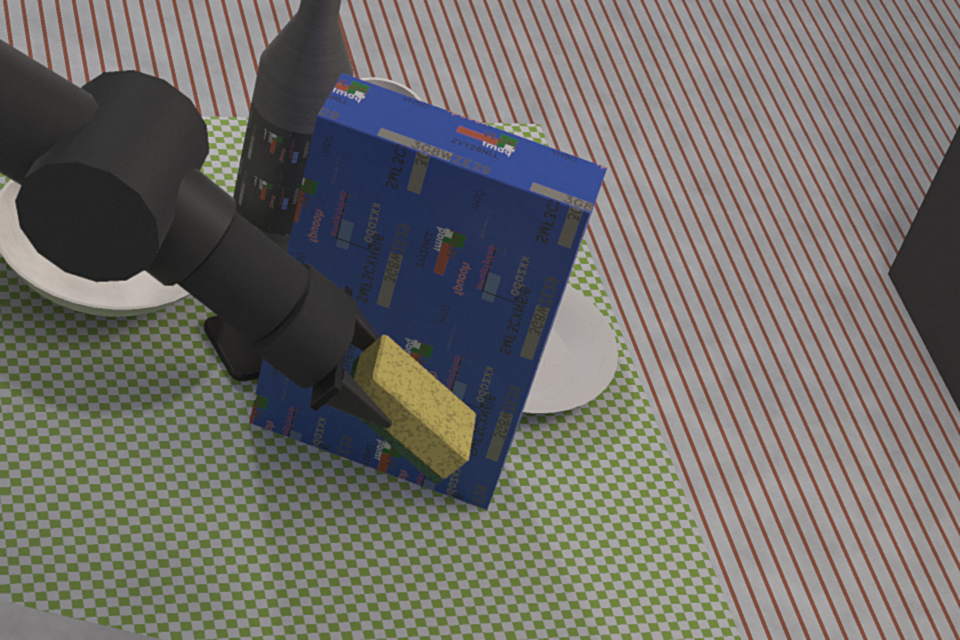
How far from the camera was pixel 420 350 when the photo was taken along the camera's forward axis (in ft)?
5.205

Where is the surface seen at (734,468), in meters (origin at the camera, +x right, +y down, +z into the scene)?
(0.330, 0.192, 2.792)

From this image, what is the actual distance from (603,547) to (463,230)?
0.313 m

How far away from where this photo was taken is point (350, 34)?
10.761 ft

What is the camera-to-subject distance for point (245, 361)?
1.720 metres

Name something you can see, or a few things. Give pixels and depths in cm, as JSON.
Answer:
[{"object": "sponge", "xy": [415, 410], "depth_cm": 142.6}]

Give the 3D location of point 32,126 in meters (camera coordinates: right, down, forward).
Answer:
(-0.273, -0.118, 1.317)

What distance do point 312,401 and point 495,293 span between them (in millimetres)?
201

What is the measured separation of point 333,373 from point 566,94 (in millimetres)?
1954

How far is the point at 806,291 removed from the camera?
10.118 ft

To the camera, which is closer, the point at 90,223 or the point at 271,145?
the point at 90,223

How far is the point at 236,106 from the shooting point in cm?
309.4

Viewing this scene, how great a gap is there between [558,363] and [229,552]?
1.177ft

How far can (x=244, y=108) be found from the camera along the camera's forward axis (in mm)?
3095

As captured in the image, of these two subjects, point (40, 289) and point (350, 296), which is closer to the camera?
point (350, 296)

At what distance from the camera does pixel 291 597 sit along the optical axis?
1570mm

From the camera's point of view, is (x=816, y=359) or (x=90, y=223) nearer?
(x=90, y=223)

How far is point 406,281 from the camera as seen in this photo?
5.078 ft
